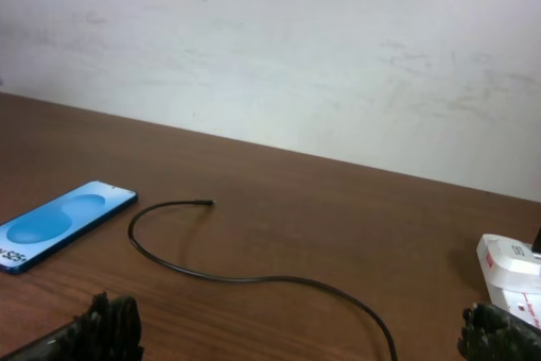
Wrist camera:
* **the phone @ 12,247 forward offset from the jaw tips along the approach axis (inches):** 7.9
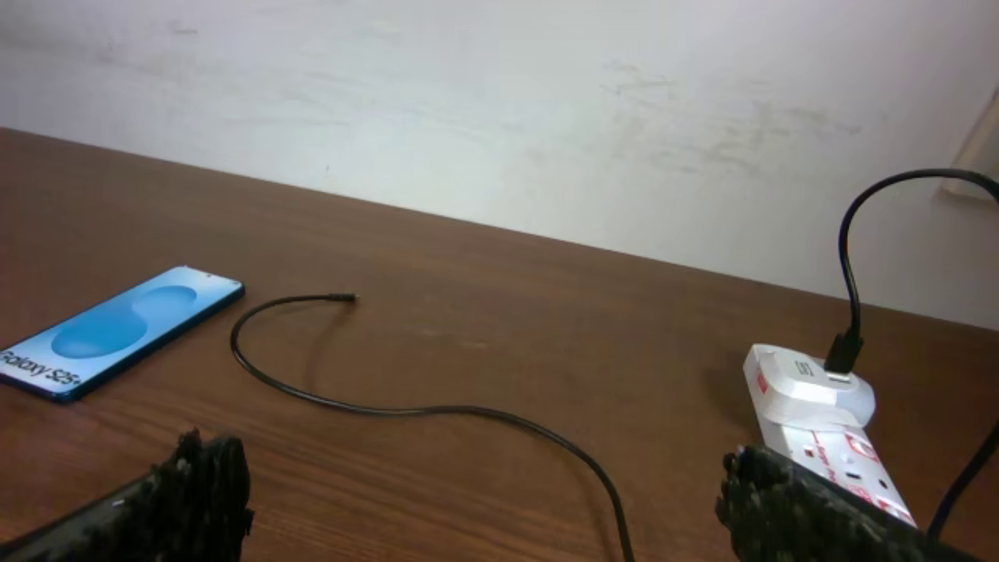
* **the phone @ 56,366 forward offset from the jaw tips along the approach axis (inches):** 7.9
